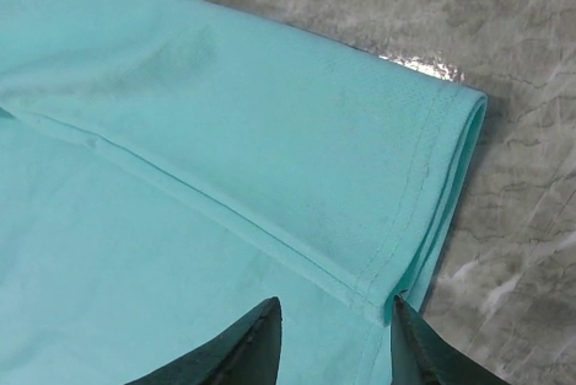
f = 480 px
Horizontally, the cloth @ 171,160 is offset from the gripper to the left.
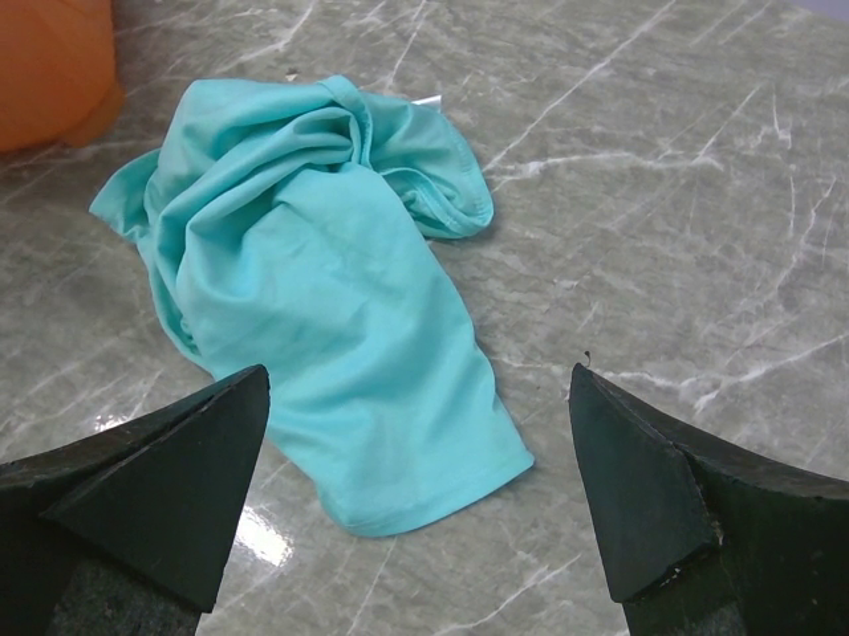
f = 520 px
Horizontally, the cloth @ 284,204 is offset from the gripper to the left.
